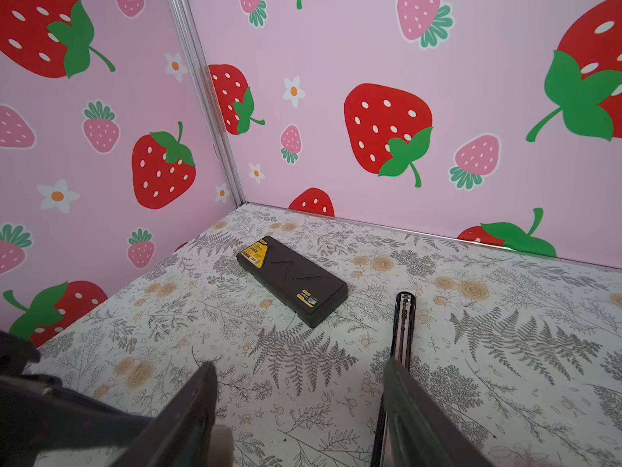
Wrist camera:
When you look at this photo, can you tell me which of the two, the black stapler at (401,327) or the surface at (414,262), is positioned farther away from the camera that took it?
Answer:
The surface at (414,262)
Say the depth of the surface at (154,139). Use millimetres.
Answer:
634mm
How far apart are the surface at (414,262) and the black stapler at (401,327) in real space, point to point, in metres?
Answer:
0.168m
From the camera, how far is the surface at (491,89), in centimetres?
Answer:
41.4cm
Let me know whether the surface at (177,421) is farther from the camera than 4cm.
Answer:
Yes
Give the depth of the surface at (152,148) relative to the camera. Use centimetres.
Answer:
63.3cm
